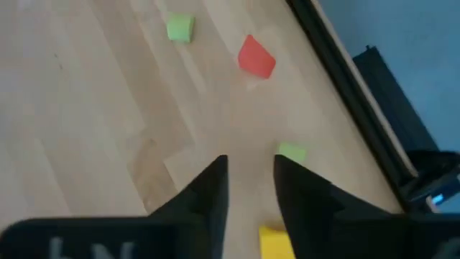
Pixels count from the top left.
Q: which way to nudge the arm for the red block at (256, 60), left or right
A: right
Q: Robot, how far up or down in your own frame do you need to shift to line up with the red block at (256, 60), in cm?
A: 3.1 centimeters up
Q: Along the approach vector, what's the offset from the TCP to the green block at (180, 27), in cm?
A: 23.8 centimeters
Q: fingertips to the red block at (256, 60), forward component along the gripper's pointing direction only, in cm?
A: 22.7 centimeters
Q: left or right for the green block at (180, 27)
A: left
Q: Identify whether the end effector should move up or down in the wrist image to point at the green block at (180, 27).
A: up
